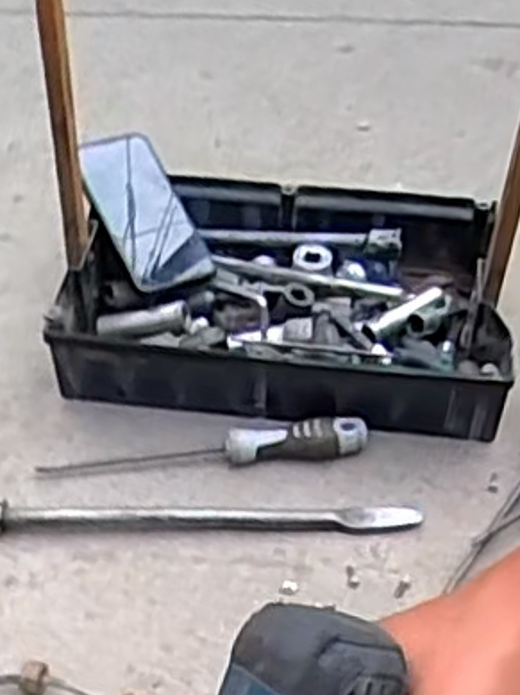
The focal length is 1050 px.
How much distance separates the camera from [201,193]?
95.5 cm

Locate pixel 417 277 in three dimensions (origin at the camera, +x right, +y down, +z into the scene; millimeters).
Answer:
(144, -62, 977)

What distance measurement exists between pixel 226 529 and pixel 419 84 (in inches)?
24.37

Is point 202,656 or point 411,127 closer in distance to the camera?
point 202,656

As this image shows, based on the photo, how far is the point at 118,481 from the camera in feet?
2.701

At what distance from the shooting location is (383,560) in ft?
2.562

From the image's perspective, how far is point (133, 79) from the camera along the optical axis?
1170 millimetres

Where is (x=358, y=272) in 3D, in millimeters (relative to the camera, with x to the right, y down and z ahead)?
(87, -65, 944)

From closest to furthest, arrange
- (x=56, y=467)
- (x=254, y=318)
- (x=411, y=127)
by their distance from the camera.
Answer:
(x=56, y=467)
(x=254, y=318)
(x=411, y=127)

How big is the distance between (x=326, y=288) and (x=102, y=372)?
21.2 cm

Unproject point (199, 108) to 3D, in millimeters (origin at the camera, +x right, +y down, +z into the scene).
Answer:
(-65, -255, 1160)

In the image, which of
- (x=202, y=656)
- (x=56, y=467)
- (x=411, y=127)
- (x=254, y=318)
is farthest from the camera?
(x=411, y=127)

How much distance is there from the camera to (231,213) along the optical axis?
3.171ft

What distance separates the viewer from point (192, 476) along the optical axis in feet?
2.714

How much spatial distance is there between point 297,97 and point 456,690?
908 millimetres

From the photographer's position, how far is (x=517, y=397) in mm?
893

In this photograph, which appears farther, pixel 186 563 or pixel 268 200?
pixel 268 200

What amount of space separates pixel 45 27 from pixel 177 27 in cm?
50.5

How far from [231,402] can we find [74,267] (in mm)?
173

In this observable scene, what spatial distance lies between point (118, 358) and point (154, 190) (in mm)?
180

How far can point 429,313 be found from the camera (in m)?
0.899

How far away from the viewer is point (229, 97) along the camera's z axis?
117.0cm
